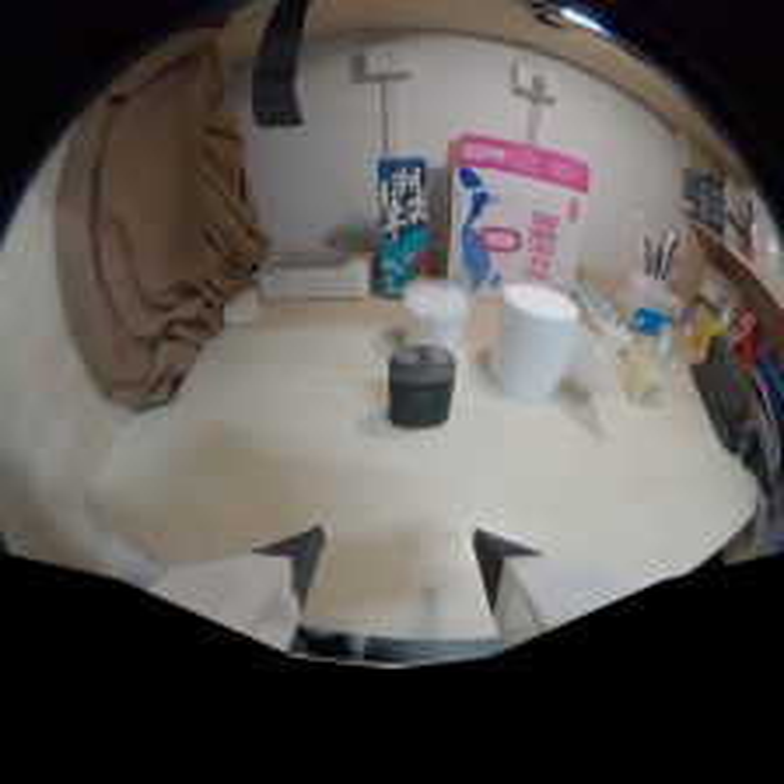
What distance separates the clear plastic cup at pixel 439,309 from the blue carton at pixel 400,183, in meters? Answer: 0.213 m.
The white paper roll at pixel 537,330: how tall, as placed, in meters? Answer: 0.105 m.
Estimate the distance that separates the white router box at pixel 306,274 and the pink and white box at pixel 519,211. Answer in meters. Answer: 0.352 m.
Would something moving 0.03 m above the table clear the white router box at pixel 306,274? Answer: No.
